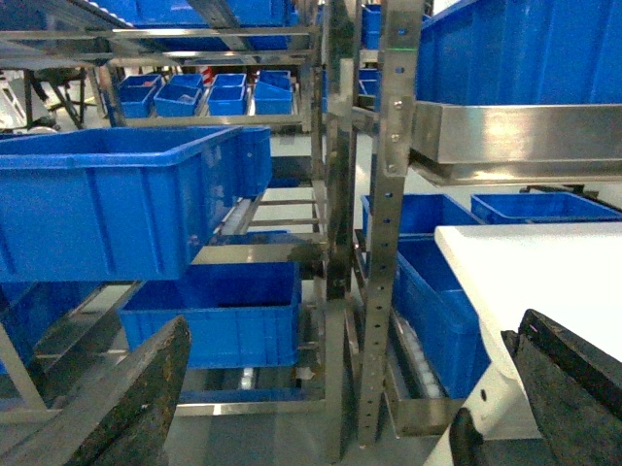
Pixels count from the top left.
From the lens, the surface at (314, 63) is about 113.4 centimetres away.
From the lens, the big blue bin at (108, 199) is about 47.2 centimetres away.
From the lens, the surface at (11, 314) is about 78.2 centimetres away.
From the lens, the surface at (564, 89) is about 48.9 centimetres away.
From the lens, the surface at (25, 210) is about 47.3 centimetres away.
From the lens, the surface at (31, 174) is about 45.4 centimetres away.
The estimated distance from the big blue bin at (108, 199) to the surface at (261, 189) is 56.1 centimetres.
